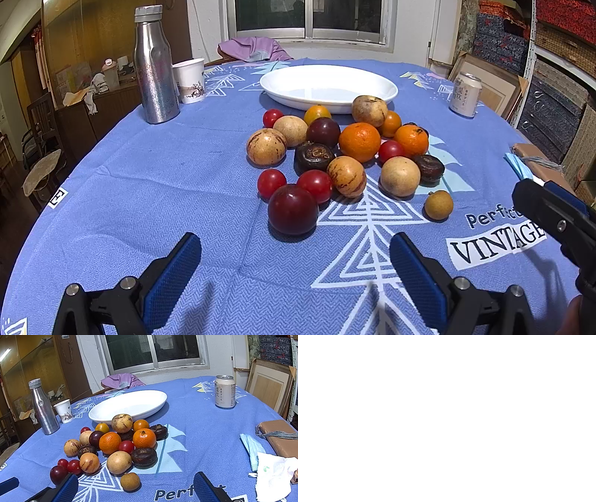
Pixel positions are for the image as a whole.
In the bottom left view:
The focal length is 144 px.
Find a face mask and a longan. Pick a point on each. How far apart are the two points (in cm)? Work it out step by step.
Face mask: at (251, 448), depth ≈ 18.3 cm
Longan: at (130, 481), depth ≈ 19.2 cm
Difference in the image plane ≈ 20.5 cm
Depth difference = 19.2 - 18.3 = 0.9 cm
Straight-line distance = √(difference in the image plane² + depth difference²) = √(20.5² + 0.9²) = 20.5 cm
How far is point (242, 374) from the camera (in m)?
1.170
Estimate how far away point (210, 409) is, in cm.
37.0
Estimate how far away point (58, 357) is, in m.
1.065
